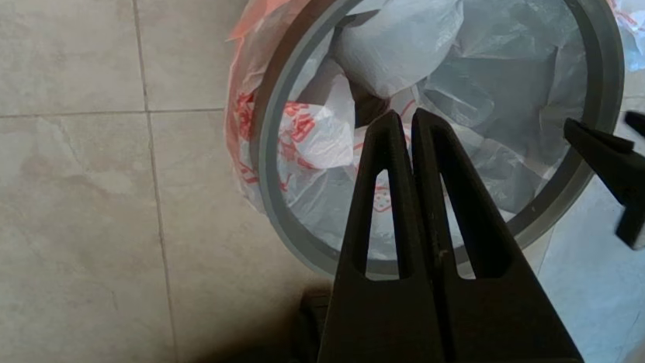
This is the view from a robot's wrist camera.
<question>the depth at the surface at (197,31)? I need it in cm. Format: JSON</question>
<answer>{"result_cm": 52.7}</answer>
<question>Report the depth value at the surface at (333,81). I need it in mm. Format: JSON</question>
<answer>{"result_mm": 326}</answer>
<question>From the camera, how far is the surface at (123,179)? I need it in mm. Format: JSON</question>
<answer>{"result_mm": 603}</answer>
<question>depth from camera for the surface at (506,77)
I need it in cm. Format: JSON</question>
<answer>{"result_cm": 35.8}</answer>
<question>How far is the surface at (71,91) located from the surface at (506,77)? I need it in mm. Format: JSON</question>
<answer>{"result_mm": 436}</answer>
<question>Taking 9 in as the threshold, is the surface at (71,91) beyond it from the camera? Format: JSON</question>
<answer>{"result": true}</answer>
